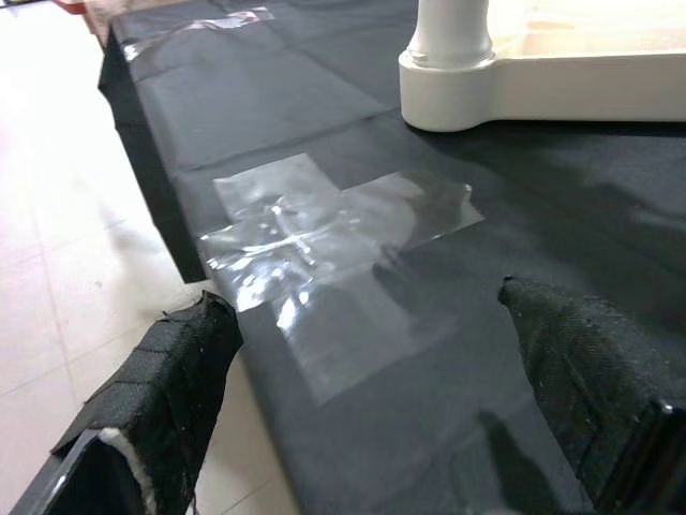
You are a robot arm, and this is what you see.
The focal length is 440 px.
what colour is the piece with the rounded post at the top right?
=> it's white.
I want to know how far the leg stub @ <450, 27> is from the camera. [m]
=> approx. 0.239m
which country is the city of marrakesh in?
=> morocco
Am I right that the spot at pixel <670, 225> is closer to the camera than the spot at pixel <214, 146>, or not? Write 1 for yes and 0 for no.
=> 1
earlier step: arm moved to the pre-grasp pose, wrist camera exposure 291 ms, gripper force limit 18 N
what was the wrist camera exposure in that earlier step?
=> 291 ms
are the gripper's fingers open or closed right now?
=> open
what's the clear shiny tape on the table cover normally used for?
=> sticking things together or down
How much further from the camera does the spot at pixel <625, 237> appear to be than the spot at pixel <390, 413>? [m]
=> approx. 0.050m
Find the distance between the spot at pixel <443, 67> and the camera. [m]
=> approx. 0.249m
